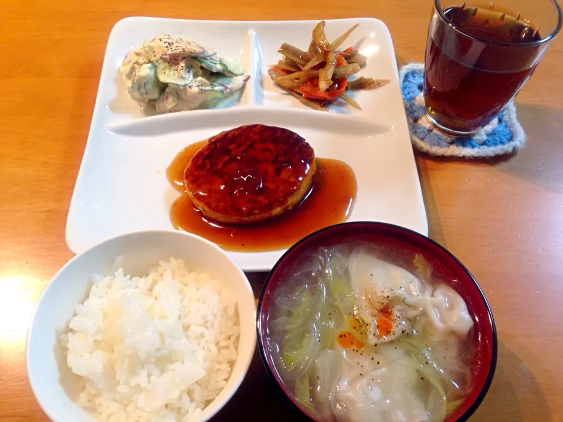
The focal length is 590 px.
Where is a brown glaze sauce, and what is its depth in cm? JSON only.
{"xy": [274, 230], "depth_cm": 37.6}
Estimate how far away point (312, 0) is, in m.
0.512
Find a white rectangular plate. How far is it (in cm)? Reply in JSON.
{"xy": [156, 140], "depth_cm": 41.1}
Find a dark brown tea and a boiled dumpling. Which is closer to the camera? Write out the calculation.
Dark brown tea: at (476, 65), depth: about 36.2 cm
Boiled dumpling: at (384, 296), depth: about 28.6 cm
Depths: 28.6 < 36.2
Closer to the camera: boiled dumpling
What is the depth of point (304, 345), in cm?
27.8
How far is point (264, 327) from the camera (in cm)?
27.5
